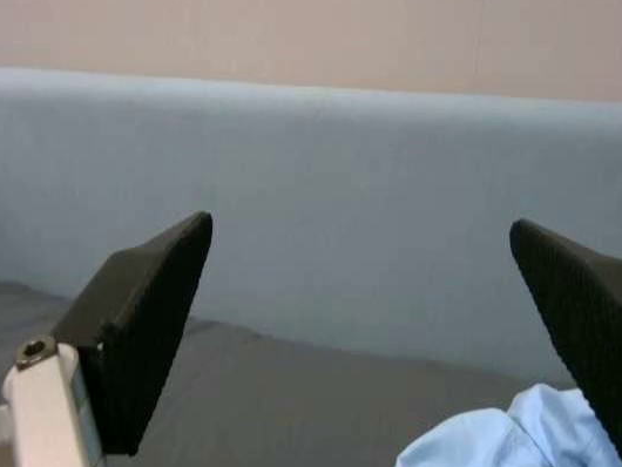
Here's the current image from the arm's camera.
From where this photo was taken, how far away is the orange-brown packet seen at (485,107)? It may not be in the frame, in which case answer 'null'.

null

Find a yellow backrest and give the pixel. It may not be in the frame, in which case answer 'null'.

null

